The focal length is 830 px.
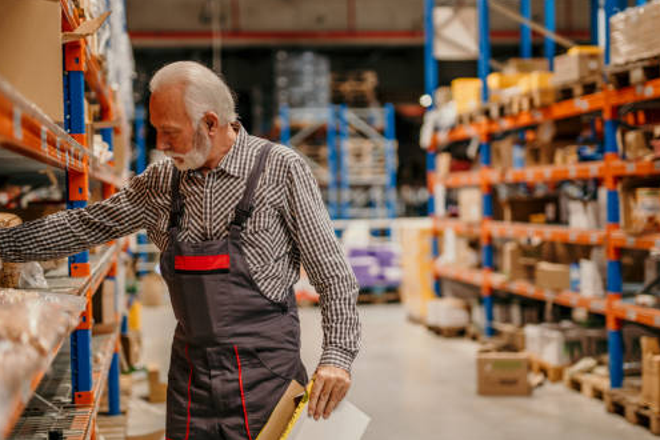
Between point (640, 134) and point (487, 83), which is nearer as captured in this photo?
point (640, 134)

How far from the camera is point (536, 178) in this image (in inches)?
294

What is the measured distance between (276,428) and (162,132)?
0.97 m

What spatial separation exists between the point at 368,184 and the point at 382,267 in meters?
4.45

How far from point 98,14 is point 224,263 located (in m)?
2.47

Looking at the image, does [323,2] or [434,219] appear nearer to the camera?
[434,219]

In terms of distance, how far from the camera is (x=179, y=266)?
2.62 metres

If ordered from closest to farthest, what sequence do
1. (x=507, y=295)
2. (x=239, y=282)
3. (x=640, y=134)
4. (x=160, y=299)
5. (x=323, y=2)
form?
(x=239, y=282)
(x=640, y=134)
(x=507, y=295)
(x=160, y=299)
(x=323, y=2)

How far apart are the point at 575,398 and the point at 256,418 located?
458 centimetres

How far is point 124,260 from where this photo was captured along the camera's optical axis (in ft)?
23.6

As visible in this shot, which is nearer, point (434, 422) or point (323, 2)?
point (434, 422)

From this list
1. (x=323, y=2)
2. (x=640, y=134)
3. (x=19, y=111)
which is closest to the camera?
(x=19, y=111)

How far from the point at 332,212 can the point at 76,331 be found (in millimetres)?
12654

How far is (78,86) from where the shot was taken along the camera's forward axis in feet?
11.2

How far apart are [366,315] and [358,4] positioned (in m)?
9.65

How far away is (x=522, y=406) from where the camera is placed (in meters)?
6.40

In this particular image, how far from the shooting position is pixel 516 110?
25.5 feet

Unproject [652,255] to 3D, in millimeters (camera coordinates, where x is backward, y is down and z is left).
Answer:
(-7020, 302, -2760)

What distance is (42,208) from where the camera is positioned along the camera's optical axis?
154 inches

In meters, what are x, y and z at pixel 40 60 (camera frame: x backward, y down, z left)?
(-2.70, -0.51, 0.93)

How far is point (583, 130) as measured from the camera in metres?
8.14

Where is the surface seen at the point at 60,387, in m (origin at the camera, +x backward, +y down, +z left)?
(-3.86, 0.77, 1.24)

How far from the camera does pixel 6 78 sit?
2.70 meters
